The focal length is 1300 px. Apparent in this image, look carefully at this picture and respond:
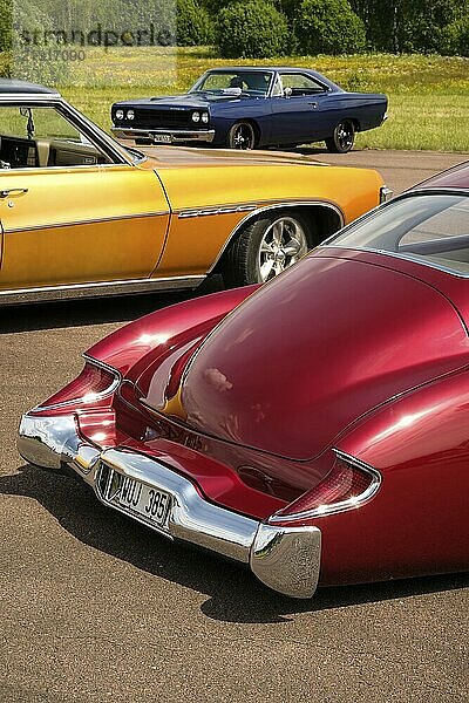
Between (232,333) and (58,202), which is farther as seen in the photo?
(58,202)

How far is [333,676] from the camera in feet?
11.8

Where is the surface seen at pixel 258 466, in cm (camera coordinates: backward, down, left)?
(-412, 37, -8)

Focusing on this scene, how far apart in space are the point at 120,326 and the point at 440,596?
415 cm

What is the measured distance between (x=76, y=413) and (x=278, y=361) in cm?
88

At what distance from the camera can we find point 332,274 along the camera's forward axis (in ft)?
15.6

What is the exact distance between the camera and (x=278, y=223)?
8258mm

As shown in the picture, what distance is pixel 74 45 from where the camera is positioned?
5962 cm

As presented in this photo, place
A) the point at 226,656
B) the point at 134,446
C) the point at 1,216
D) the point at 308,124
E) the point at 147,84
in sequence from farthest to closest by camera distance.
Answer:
the point at 147,84
the point at 308,124
the point at 1,216
the point at 134,446
the point at 226,656

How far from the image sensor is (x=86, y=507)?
4.84 metres

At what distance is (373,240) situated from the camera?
4.91m

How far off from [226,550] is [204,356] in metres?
0.93

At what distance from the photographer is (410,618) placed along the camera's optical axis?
3967 millimetres

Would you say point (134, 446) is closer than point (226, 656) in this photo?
No

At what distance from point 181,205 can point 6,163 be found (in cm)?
106

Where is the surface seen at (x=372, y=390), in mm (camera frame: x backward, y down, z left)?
(-4117, 125, -437)

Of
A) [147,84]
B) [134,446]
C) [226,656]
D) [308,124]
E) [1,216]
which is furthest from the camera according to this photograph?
[147,84]

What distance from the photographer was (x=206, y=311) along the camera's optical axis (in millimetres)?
5316

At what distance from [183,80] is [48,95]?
44.4m

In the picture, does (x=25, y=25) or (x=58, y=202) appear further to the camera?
(x=25, y=25)

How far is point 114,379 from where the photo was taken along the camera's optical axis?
4957 millimetres

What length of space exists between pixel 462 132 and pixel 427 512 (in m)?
21.8

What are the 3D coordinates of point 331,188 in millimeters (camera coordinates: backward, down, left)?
(-8375, -1056, -625)
